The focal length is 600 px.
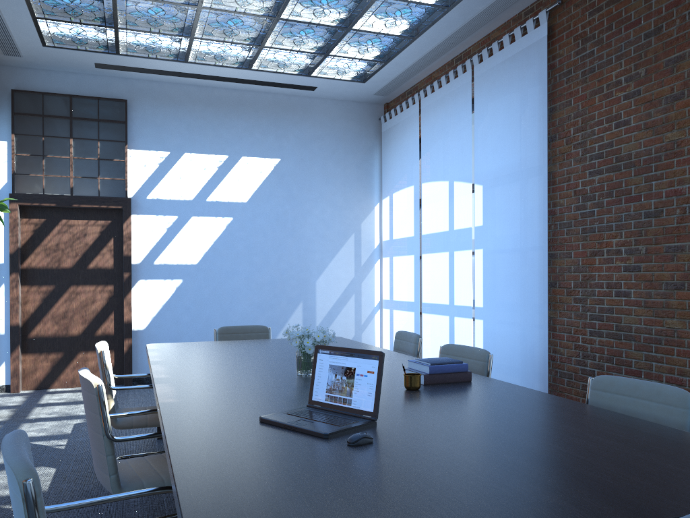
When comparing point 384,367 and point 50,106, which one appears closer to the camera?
point 384,367

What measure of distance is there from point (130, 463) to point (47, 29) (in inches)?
204

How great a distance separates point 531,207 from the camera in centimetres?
557

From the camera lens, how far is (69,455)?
4.68 m

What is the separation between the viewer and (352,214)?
8.84 metres

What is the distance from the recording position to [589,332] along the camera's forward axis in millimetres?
4982

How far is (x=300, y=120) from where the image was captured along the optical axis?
28.1 ft

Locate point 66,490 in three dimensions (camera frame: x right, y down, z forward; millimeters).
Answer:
(-1823, 1358, 3907)

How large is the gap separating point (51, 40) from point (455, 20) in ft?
14.4

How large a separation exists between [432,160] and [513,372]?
2.90 meters

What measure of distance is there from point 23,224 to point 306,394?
238 inches

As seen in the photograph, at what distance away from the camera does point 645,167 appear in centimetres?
442

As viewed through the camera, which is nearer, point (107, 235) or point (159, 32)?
point (159, 32)

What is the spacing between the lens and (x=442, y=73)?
7.37 metres

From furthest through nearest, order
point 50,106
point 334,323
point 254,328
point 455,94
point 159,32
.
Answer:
1. point 334,323
2. point 50,106
3. point 455,94
4. point 159,32
5. point 254,328

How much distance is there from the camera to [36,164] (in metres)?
7.39

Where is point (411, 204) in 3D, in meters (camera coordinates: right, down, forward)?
(0.89, -1.04, 7.97)

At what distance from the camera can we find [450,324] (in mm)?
7008

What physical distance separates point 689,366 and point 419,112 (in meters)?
4.99

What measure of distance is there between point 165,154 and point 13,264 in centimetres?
232

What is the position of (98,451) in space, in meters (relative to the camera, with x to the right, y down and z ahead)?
(-1.17, 0.80, 2.84)

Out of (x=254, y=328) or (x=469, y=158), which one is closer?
(x=254, y=328)

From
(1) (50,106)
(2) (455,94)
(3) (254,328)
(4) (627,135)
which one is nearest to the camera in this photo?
(4) (627,135)
